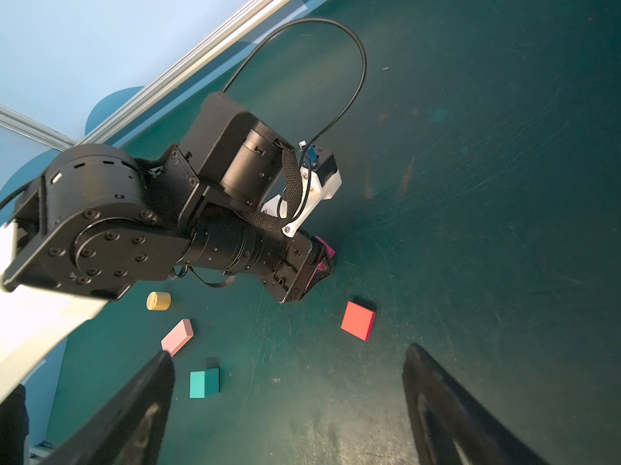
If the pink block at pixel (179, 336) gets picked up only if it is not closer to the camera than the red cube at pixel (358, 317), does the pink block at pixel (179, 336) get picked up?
Yes.
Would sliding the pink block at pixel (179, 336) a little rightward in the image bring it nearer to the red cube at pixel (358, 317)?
Yes.
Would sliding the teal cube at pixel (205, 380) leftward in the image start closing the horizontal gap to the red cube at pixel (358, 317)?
No.
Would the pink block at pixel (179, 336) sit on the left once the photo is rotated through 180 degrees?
No.
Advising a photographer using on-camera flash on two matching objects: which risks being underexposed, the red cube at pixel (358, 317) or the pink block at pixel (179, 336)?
The pink block.
